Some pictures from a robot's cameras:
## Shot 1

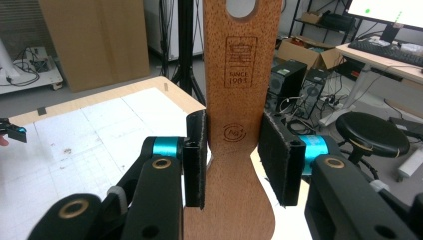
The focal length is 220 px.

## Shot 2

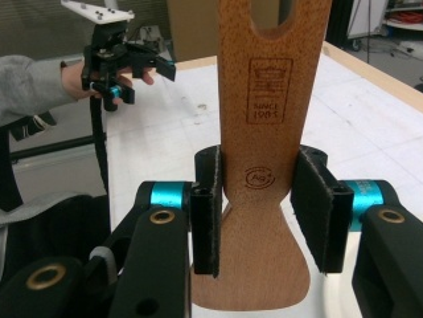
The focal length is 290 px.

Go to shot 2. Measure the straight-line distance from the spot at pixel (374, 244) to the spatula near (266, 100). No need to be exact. 5 cm
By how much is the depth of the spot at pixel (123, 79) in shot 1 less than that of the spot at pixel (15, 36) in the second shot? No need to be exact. 34 cm
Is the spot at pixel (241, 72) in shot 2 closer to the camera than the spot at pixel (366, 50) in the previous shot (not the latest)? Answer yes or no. yes
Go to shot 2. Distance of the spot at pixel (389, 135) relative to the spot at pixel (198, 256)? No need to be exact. 44 cm
